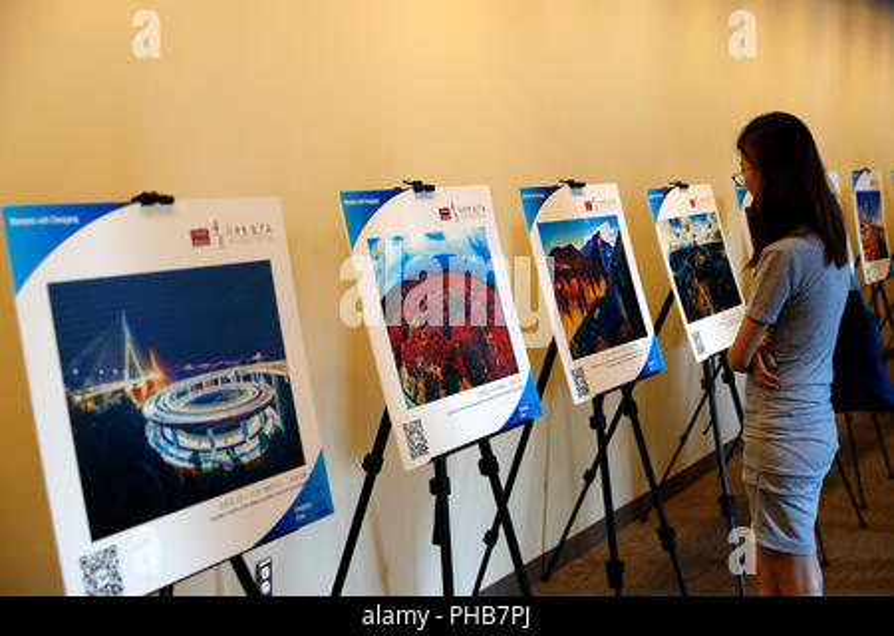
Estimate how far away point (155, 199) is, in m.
1.632
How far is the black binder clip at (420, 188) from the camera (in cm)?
225.5
